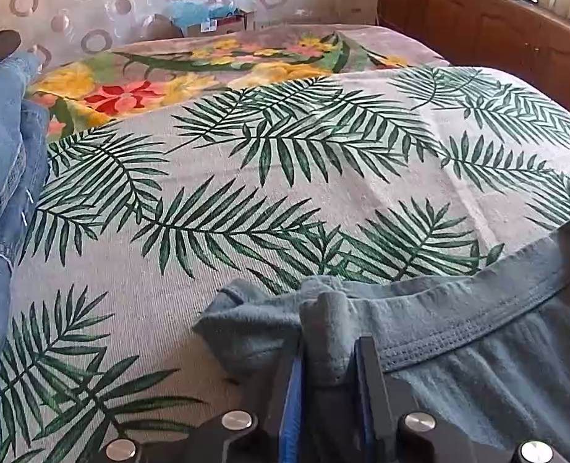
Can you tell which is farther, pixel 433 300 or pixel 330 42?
pixel 330 42

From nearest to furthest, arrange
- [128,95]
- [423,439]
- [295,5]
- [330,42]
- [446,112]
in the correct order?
[423,439] → [446,112] → [128,95] → [330,42] → [295,5]

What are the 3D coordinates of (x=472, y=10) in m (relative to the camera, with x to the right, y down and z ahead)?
(0.785, -1.000, 1.343)

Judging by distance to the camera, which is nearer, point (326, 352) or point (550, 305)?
point (326, 352)

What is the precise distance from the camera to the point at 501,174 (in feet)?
0.813

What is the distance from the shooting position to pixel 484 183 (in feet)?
0.783

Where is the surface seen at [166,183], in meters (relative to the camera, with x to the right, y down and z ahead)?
(-0.079, -0.032, 0.245)

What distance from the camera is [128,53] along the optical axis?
3.565ft

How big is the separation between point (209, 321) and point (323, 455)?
6.4 cm

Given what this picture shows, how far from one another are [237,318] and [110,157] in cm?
20.0

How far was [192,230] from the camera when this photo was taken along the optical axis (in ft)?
0.704

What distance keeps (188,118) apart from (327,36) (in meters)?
1.118

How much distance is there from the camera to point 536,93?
0.365m

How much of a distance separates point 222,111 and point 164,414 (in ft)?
0.795

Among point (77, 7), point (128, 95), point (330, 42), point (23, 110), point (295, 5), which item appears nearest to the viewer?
point (23, 110)

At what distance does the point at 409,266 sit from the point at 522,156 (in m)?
0.171

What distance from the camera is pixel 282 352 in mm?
102

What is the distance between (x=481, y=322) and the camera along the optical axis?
0.149m

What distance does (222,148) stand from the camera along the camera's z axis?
27.0cm

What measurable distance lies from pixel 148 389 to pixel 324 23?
213.5 cm

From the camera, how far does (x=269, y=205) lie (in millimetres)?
227

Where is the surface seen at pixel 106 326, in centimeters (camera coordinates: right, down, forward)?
(-8.9, 4.5, 17.1)
